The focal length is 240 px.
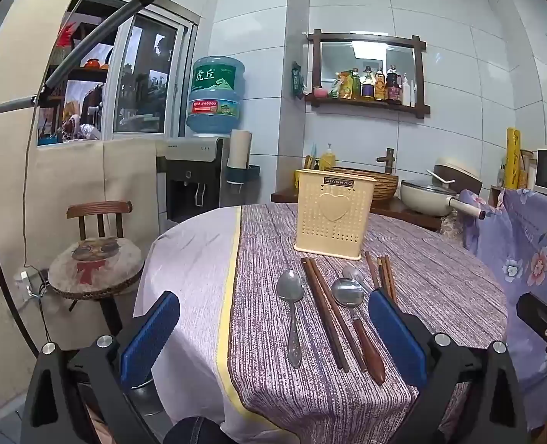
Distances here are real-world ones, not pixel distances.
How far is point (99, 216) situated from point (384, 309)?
887 millimetres

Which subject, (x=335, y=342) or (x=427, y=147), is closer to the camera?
(x=335, y=342)

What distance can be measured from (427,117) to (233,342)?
1.492 m

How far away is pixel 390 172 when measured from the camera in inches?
46.94

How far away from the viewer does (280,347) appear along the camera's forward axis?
0.209 m

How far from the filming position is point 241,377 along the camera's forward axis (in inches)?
6.81

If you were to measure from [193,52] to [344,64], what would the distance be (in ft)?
2.995

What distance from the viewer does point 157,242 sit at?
1.433 ft

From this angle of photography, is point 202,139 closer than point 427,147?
Yes

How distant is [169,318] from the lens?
94mm

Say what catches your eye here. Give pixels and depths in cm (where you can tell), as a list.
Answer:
- all-metal spoon [291, 311]: 26.7 cm
- cream holder [330, 216]: 41.5 cm
- round table [445, 273]: 36.7 cm
- pale plastic spoon [353, 273]
- wooden-handled spoon [353, 311]: 26.9 cm

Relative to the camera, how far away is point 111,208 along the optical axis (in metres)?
0.676

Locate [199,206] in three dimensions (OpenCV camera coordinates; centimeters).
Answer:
(-33.7, -7.3, 103.6)

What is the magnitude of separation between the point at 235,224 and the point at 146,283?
30.2cm

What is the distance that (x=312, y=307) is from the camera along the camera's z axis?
279mm

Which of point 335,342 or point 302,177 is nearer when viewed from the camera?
point 335,342

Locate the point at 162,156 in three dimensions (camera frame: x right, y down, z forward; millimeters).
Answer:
(-537, -320, 1021)

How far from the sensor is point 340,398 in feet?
0.491
